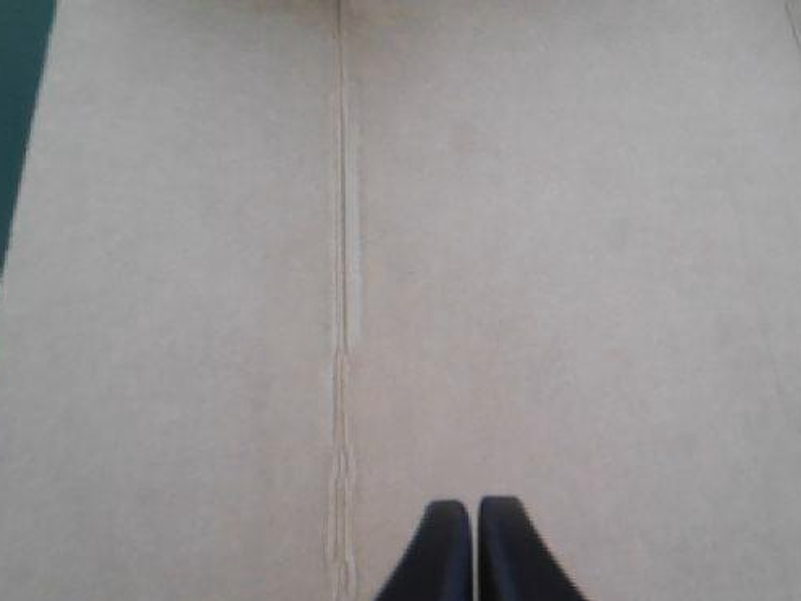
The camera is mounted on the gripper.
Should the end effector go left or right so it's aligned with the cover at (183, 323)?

left

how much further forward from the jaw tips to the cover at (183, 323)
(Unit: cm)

15.8

